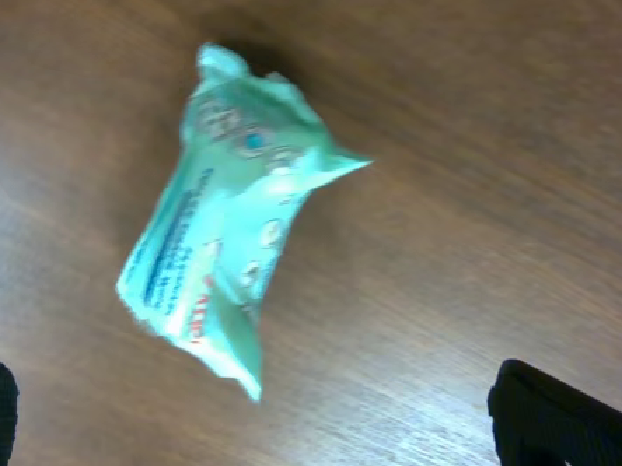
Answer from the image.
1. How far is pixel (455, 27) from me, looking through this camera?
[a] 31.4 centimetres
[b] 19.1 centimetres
[b] 19.1 centimetres
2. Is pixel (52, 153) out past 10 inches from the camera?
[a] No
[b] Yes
[a] No
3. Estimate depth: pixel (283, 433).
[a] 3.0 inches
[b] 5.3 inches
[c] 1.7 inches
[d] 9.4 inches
[d] 9.4 inches
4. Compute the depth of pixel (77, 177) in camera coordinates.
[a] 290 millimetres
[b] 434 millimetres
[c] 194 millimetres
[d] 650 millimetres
[c] 194 millimetres
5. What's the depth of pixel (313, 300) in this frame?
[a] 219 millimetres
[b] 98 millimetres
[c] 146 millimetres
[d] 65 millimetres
[a] 219 millimetres
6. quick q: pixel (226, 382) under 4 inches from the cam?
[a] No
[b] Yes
[a] No
